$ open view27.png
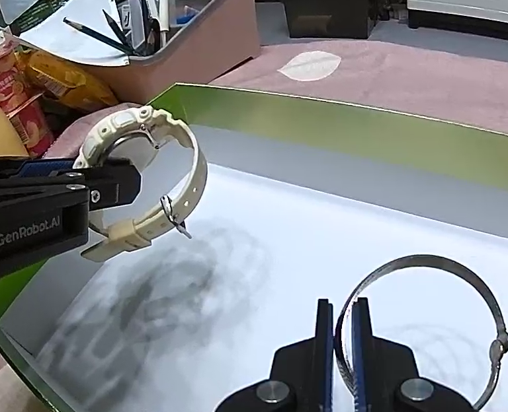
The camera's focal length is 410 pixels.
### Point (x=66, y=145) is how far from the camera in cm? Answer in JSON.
{"estimate_cm": 38.0}

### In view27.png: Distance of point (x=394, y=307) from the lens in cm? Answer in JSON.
{"estimate_cm": 19.7}

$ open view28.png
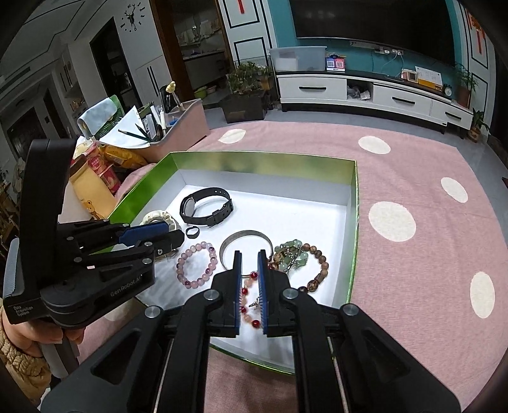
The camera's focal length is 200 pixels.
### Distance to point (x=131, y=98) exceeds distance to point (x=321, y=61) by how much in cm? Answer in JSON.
{"estimate_cm": 178.3}

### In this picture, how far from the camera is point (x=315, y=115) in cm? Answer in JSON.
{"estimate_cm": 151.3}

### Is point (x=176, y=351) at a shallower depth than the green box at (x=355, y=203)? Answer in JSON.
{"estimate": true}

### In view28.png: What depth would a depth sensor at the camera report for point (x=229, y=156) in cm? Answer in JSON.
{"estimate_cm": 25.4}

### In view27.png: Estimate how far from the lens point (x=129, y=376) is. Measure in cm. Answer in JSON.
{"estimate_cm": 20.2}

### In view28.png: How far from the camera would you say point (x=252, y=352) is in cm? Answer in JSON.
{"estimate_cm": 14.1}

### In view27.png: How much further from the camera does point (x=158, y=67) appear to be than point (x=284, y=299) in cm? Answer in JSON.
{"estimate_cm": 16.5}

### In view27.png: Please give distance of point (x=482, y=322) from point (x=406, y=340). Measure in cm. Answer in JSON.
{"estimate_cm": 4.1}

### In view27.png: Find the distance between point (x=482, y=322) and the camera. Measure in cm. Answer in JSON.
{"estimate_cm": 17.6}

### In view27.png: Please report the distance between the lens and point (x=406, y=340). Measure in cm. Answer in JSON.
{"estimate_cm": 18.2}

